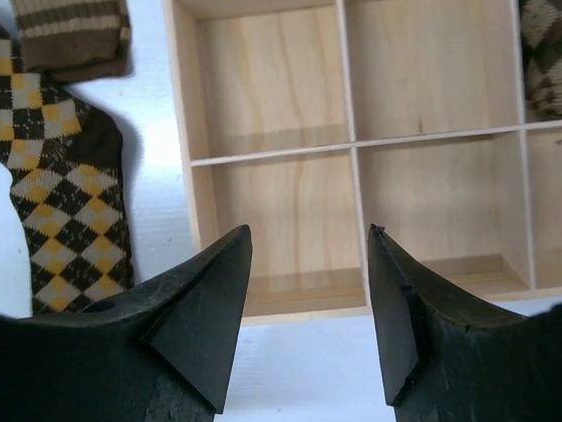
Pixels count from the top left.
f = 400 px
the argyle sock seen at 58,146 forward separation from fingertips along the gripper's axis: 13.2 cm
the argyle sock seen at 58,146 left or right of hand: left
